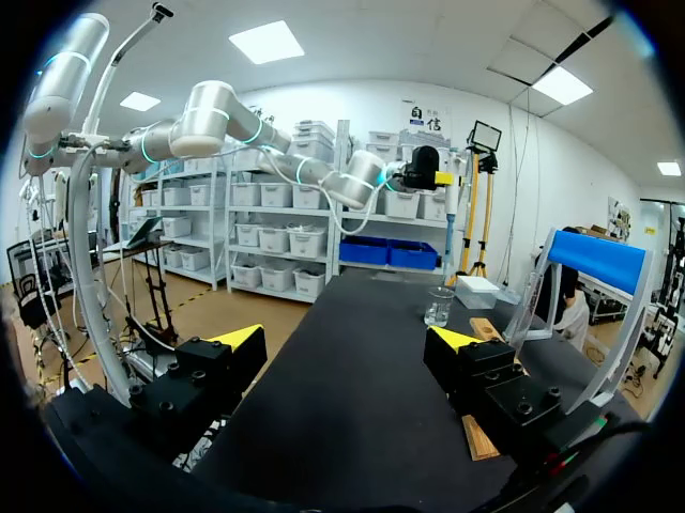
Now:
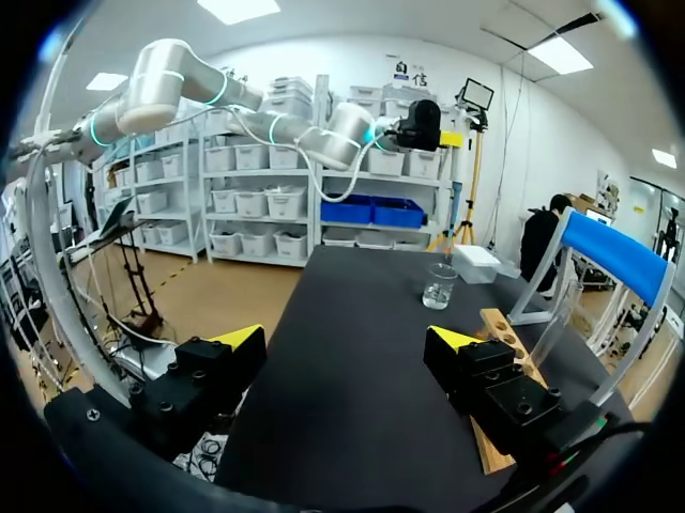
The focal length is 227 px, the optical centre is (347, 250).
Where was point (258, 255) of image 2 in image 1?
[277, 290]
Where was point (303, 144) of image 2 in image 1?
[325, 185]
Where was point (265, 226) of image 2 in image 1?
[286, 262]
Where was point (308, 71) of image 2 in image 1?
[330, 114]
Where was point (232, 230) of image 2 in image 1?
[253, 263]
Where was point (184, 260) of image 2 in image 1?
[204, 286]
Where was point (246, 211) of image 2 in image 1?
[268, 246]
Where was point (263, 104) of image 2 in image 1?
[291, 146]
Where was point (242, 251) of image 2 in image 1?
[261, 284]
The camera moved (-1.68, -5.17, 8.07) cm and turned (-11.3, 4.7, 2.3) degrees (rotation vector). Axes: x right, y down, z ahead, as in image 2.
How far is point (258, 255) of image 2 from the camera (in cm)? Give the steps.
Match in image 1: (277, 290)
Lens distortion: small
Without the rotation = (277, 290) rotated by (11.3, -4.7, -2.3) degrees = (258, 248)
Parallax in y = 248 - 255 = -7 px, too small to triangulate
Depth by eye: about 209.5 cm
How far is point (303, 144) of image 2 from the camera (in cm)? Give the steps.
Match in image 1: (325, 185)
Lens distortion: too large to triangulate
Depth by eye: about 49.2 cm
